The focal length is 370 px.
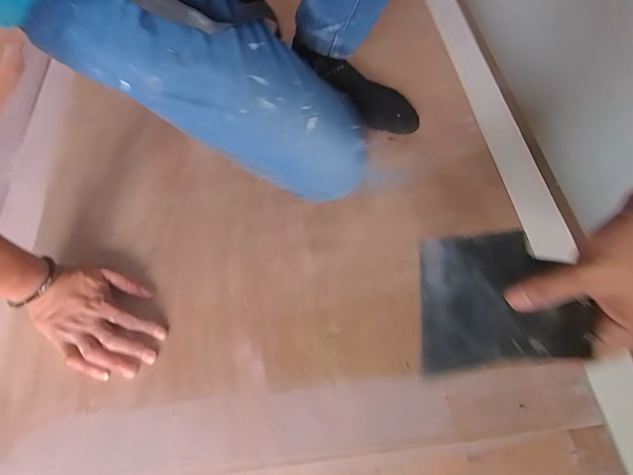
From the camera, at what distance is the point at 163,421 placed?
42.4 cm

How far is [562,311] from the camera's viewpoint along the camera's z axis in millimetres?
273

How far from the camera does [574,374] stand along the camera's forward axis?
1.432ft

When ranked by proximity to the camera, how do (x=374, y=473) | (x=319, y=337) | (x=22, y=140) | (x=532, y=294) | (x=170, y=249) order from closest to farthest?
(x=532, y=294) → (x=374, y=473) → (x=319, y=337) → (x=170, y=249) → (x=22, y=140)

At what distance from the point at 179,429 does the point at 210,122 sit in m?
0.350

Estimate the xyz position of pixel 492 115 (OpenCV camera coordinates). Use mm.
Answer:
(281, -194, 585)

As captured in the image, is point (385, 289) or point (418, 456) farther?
point (385, 289)

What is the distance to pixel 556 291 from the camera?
259 millimetres

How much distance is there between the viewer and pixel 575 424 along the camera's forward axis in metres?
0.405

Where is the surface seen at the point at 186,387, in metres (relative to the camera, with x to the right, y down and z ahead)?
(-0.156, 0.180, 0.440)

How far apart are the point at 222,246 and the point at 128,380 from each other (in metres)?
0.202

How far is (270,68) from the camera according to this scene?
404 millimetres

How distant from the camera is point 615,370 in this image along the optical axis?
522mm

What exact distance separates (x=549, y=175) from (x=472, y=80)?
0.242 metres

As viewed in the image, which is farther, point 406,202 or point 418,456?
point 406,202

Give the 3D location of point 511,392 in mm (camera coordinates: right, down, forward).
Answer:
(227, 180, 427)

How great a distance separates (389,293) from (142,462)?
13.79 inches

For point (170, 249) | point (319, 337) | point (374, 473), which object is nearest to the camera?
point (374, 473)

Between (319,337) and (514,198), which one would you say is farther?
(514,198)

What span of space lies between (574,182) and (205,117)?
0.557m

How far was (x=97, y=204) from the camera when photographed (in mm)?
556

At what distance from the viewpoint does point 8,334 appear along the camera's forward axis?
18.18 inches

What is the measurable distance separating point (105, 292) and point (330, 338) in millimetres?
290
